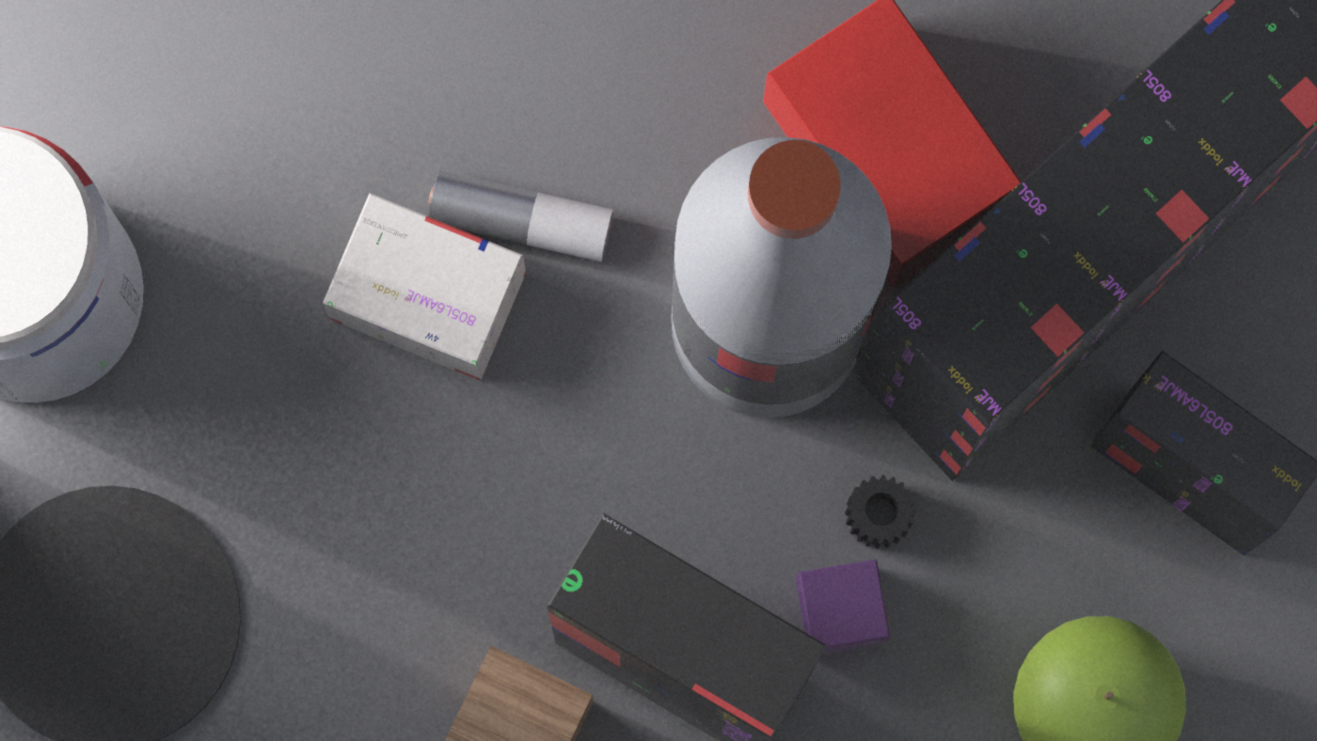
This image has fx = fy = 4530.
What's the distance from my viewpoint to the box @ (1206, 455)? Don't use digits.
one hundred sixty-seven centimetres

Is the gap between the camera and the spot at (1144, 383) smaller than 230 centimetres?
yes

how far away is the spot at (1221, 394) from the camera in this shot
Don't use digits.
one hundred sixty-seven centimetres

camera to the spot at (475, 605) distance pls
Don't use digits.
one hundred seventy-six centimetres

